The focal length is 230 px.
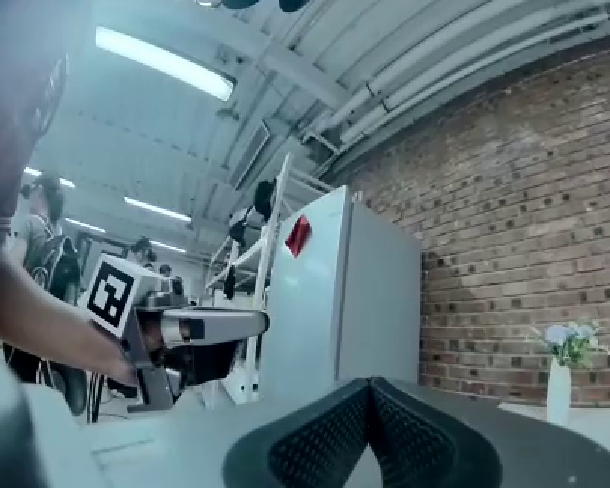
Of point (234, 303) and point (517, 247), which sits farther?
point (234, 303)

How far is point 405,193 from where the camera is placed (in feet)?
4.329

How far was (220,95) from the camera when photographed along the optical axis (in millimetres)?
1584

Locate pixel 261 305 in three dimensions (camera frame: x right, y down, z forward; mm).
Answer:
(-218, 289, 1110)

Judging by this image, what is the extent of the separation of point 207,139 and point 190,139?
0.225m

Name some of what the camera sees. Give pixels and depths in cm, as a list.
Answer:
- vase (559, 381): 30.4 cm

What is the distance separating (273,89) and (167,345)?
2180mm

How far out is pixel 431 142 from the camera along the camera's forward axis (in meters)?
1.251

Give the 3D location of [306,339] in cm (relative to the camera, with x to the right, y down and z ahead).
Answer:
(-0.5, 31.5, 73.0)

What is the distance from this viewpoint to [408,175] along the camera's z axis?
1.340m

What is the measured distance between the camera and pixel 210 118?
7.510ft

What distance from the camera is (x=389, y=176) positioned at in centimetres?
150.2

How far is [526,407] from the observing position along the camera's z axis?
42.4 centimetres

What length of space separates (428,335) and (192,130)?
2.964 m

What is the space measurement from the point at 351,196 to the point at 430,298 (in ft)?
2.075

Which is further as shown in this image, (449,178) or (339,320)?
(449,178)

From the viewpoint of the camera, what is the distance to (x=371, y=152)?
179.7 cm

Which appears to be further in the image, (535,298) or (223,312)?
(535,298)
